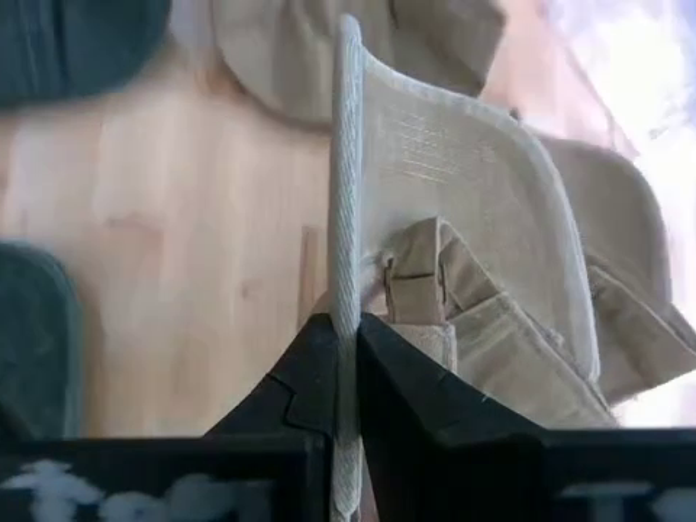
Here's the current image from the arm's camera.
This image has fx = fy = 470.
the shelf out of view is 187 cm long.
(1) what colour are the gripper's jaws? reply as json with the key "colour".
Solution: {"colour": "black"}
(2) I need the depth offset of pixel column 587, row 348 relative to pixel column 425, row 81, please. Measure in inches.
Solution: -6.7
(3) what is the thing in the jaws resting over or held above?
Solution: it's held above a light wooden surface.
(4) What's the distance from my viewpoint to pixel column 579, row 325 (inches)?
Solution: 6.9
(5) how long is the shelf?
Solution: 187 cm
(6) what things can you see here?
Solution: there are several beige and dark green fabric caps, a wooden surface and a black gripper.
